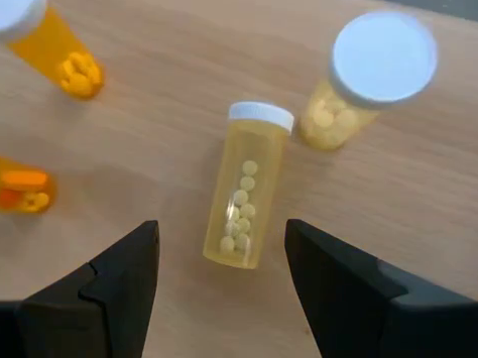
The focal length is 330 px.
Which way in the image should the yellow bottle seen at [384, 50] be dragged so it ends up nearer the yellowish bottle seen at [261, 122], left or right? Return JSON. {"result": "left"}
Should the photographer's focus distance for the yellow bottle seen at [384, 50] be set farther or nearer compared with that for the yellowish bottle seen at [261, 122]? Return JSON. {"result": "nearer"}
Would the yellow bottle seen at [384, 50] lead if the yellowish bottle seen at [261, 122] and the yellow bottle seen at [384, 50] got reeled in toward the camera together? Return JSON. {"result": "yes"}
If the gripper drifted off the yellowish bottle seen at [261, 122] and ended up over the yellow bottle seen at [384, 50], which way did it drift, left or right? Return JSON. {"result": "right"}
